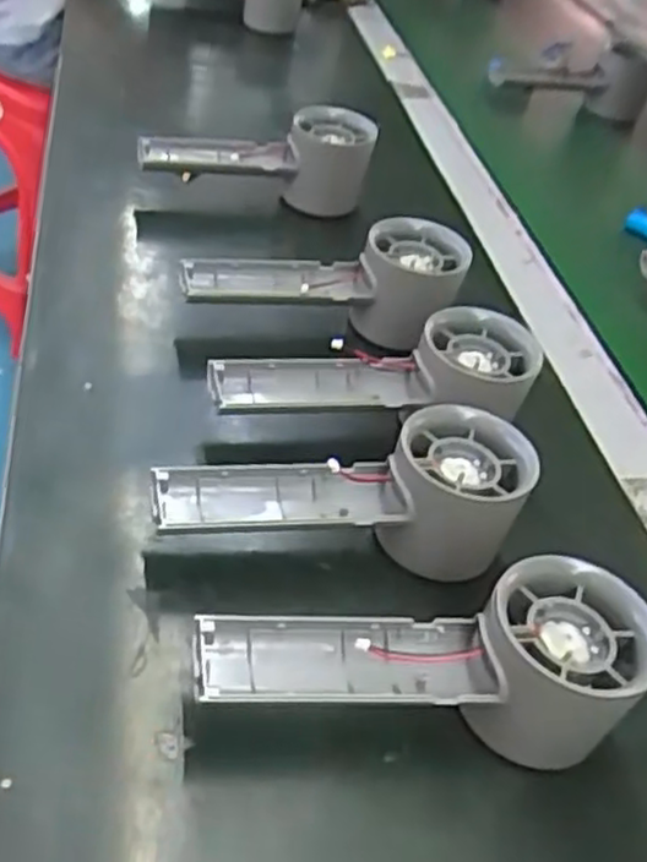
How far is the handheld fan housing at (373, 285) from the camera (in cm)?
48.9
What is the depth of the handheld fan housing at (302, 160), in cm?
61.9
